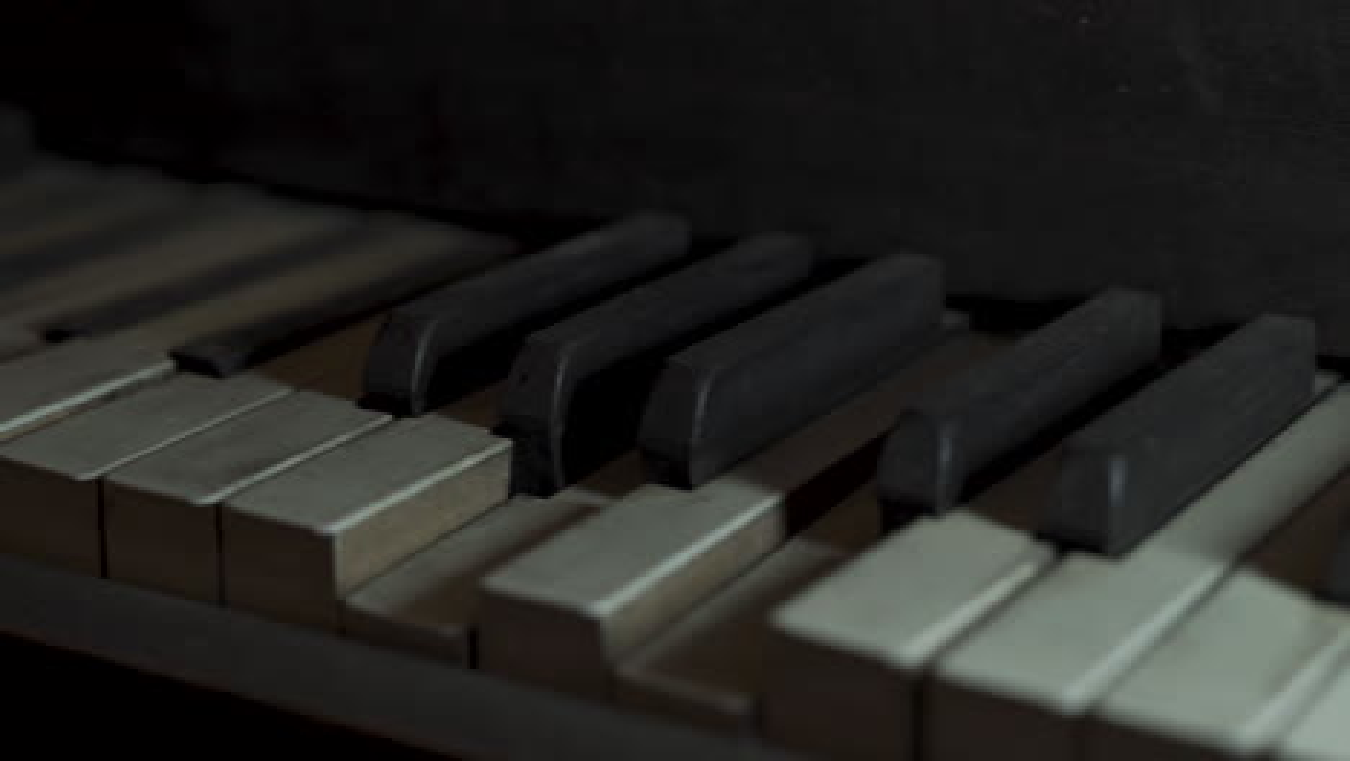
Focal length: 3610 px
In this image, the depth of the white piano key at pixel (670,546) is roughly 61.2 cm.
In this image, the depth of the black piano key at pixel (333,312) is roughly 75.7 cm.
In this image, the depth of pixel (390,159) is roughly 82.6 cm.
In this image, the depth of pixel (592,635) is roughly 58.6 cm.
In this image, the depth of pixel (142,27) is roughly 86.2 cm.
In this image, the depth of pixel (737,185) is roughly 77.2 cm.
